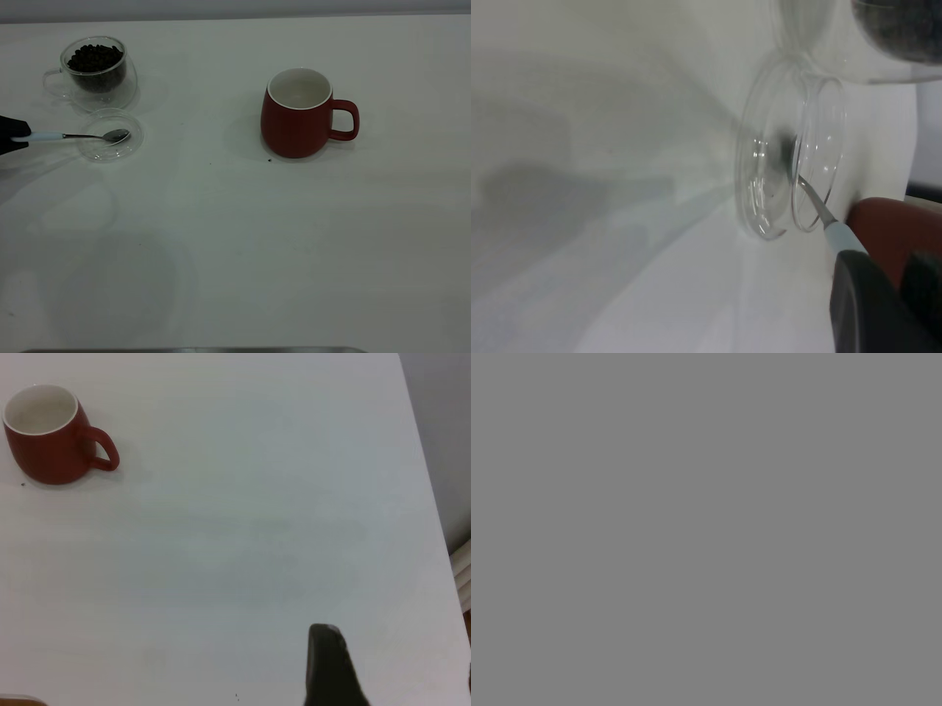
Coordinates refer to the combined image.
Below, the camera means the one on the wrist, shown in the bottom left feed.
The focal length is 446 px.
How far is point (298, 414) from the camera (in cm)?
63.5
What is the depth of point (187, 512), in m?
0.542
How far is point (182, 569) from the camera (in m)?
0.503
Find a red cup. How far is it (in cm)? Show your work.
Position in the image: (48, 435)
Edge pixels: (44, 384), (73, 481)
Span in the image = √((73 − 44)² + (481 − 384)²) = 101 px
Physical span ≈ 11.1 cm
Depth = focal length × physical span ÷ span in the image = 446 × 11.1 ÷ 101 = 49.0 cm
